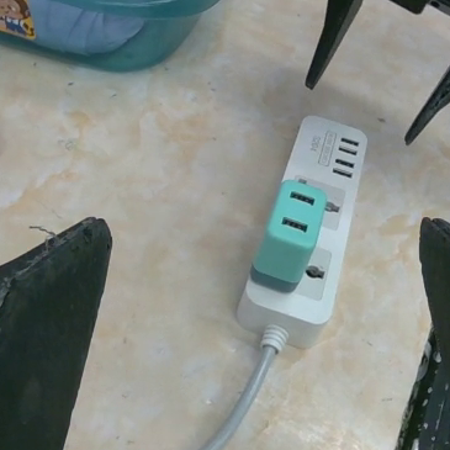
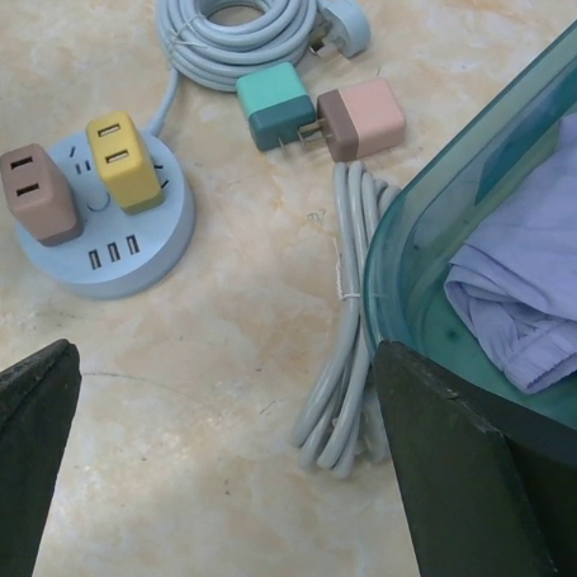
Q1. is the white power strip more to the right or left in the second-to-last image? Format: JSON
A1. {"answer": "right"}

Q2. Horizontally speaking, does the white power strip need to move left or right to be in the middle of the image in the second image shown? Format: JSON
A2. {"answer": "right"}

